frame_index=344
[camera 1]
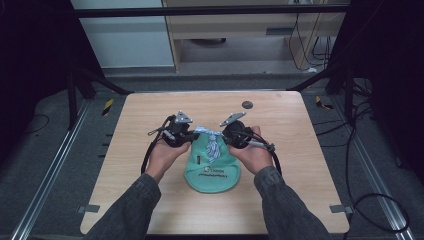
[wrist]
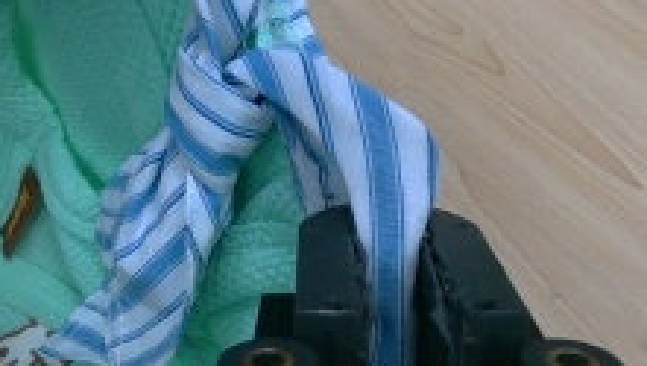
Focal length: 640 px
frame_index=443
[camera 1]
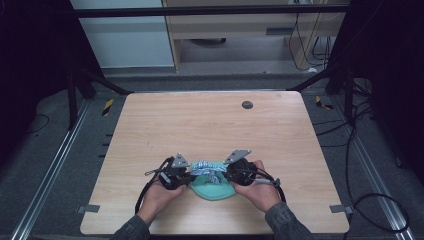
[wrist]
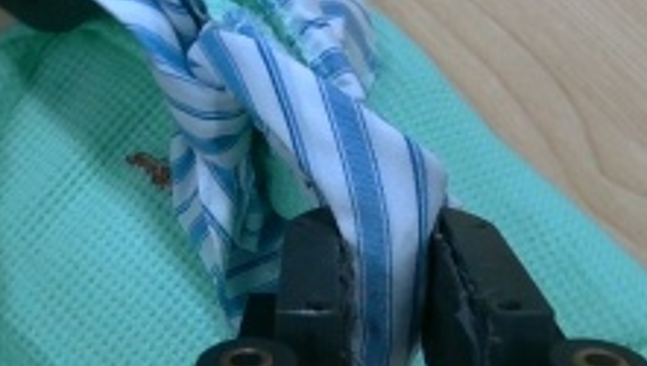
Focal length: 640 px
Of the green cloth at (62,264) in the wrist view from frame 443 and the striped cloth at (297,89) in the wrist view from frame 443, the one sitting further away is the green cloth.
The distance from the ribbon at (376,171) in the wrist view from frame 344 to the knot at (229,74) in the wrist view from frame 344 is 2.5 cm.
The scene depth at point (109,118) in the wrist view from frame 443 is 16.3 cm.
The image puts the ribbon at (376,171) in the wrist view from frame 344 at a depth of 8.1 cm.
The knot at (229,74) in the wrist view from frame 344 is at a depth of 8.9 cm.
